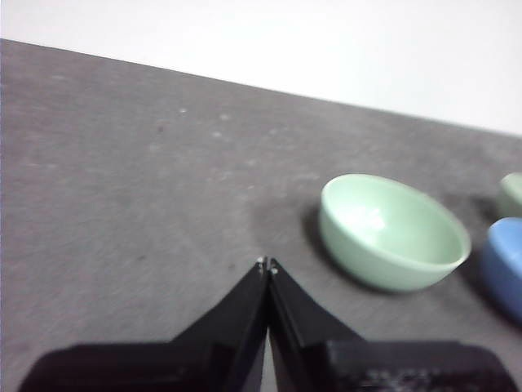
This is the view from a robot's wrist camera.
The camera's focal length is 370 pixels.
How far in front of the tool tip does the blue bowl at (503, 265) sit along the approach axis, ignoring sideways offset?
Around 7 in.

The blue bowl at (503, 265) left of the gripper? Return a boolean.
False

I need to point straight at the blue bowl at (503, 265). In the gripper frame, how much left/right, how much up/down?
8 in right, 4 in down.

